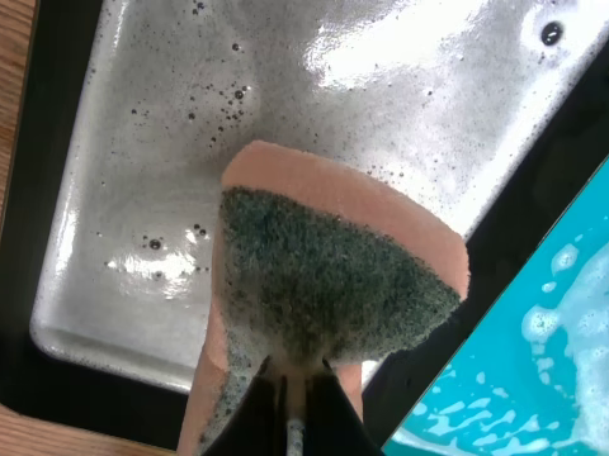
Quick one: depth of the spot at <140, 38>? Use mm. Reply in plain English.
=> The distance between the lens and the spot at <140, 38> is 148 mm.
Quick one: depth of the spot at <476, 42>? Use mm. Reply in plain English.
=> The distance between the lens and the spot at <476, 42> is 156 mm.
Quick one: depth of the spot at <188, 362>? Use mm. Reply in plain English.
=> The distance between the lens and the spot at <188, 362> is 214 mm.
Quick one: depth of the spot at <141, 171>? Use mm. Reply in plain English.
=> The distance between the lens and the spot at <141, 171> is 169 mm.
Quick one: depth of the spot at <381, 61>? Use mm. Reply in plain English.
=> The distance between the lens and the spot at <381, 61> is 157 mm.
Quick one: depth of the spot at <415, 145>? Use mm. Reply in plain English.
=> The distance between the lens and the spot at <415, 145> is 172 mm.
